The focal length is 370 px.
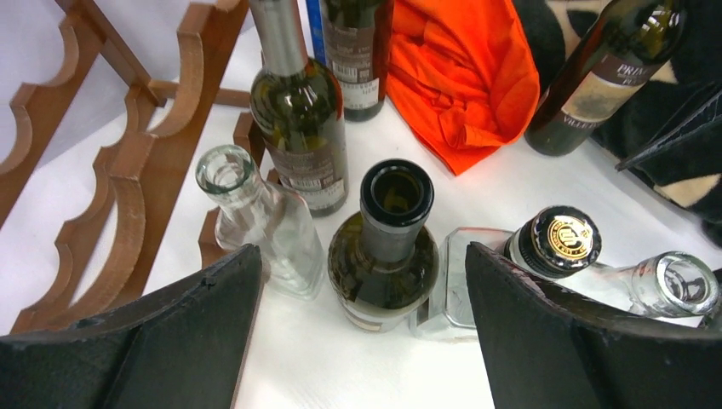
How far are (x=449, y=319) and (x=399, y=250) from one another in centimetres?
8.1

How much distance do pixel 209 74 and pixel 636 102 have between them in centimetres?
44.2

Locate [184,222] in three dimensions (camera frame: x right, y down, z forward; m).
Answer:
(-0.221, 0.021, 0.443)

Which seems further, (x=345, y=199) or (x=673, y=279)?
(x=345, y=199)

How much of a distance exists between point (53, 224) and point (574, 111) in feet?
2.029

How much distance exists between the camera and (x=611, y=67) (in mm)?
339

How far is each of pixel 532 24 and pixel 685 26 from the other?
0.158 metres

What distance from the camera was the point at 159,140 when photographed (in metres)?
0.190

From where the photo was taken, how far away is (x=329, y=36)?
1.230 ft

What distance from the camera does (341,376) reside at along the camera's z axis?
15.07 inches

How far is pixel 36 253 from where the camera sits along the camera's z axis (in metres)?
0.425

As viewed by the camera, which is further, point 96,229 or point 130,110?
point 130,110

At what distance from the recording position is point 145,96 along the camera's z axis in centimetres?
47.8

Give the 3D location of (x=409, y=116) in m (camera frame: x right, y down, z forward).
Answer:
(0.058, -0.120, 0.496)

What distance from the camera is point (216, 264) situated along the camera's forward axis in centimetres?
11.8

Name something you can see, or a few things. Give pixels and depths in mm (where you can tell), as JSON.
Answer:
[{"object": "foil-capped green bottle", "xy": [297, 118], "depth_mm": 275}, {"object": "black-capped clear bottle", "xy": [554, 243]}, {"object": "uncorked dark green wine bottle", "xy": [387, 256], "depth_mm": 184}, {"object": "clear flask", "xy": [255, 221]}]

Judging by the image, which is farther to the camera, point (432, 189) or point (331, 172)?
point (331, 172)

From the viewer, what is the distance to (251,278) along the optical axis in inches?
5.31
